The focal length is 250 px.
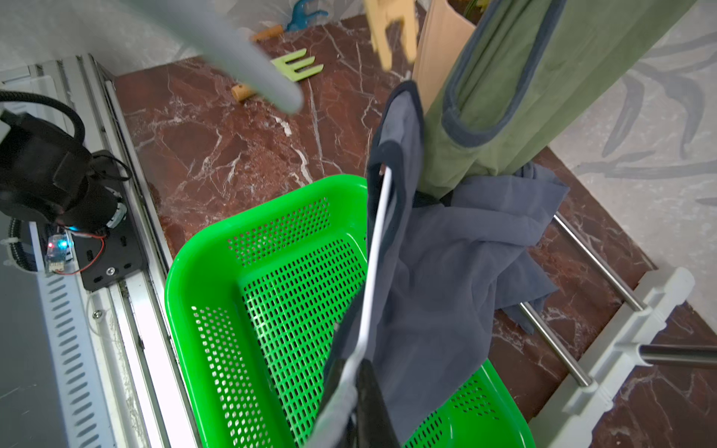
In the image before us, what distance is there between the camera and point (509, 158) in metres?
0.353

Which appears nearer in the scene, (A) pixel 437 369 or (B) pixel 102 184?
(A) pixel 437 369

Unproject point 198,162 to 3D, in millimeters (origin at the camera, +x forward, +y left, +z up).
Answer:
(413, 249, 97)

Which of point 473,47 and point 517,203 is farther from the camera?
point 517,203

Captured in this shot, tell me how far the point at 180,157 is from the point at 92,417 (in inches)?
13.08

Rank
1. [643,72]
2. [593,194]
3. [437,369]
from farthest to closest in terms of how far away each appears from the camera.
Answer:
[593,194], [643,72], [437,369]

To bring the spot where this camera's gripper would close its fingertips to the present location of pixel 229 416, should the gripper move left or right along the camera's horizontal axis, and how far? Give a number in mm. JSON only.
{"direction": "left", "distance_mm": 113}

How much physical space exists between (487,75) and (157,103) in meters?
0.518

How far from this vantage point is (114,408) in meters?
0.288

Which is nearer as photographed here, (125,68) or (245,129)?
(245,129)

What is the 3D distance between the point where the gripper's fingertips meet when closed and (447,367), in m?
0.188

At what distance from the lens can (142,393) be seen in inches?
11.68

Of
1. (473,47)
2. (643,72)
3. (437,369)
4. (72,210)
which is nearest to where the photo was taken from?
(473,47)

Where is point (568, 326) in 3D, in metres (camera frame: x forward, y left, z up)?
(0.392, -0.341, -0.146)

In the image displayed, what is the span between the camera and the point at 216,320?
29.0 cm

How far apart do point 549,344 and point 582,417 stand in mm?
77

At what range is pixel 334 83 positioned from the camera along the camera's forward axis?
1.676 ft

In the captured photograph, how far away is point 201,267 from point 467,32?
1.406 feet

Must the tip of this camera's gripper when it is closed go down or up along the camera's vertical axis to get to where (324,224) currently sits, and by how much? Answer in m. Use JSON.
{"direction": "up", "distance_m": 0.052}

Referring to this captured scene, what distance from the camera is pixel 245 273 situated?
0.348 m

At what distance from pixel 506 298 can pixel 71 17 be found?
802 mm

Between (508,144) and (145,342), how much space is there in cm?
52.2

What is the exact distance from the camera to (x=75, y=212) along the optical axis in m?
0.302

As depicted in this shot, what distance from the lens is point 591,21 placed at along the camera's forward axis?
0.699 feet

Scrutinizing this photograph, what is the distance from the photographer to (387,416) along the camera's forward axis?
0.066 metres

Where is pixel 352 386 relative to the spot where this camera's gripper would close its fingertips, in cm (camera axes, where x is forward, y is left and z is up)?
(-1.8, 0.0, 0.5)

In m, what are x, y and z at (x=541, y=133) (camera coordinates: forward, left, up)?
(0.335, -0.255, 0.115)
